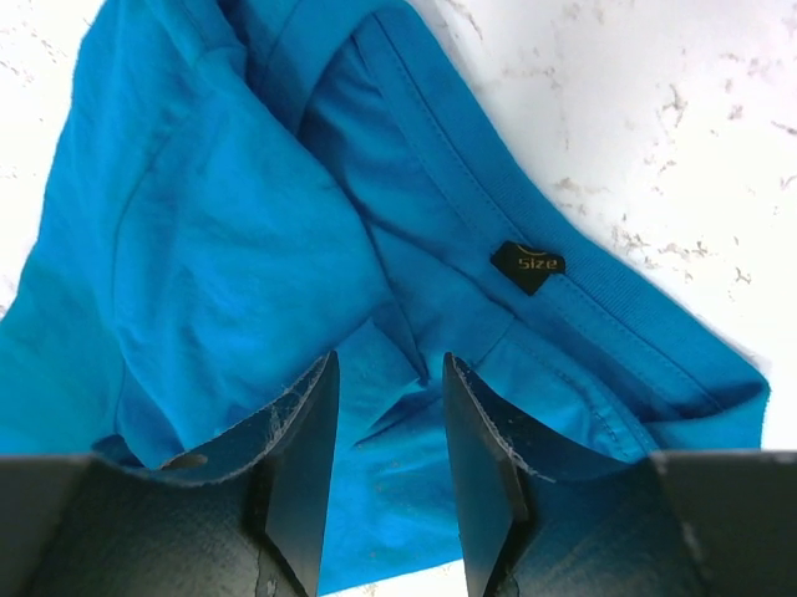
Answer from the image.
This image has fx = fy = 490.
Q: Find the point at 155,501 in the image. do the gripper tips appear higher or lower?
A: Higher.
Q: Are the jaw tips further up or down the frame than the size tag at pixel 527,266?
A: Down.
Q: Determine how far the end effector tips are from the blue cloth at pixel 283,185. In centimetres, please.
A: 6.6 cm.
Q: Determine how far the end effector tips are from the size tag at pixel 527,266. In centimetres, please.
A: 5.1 cm.
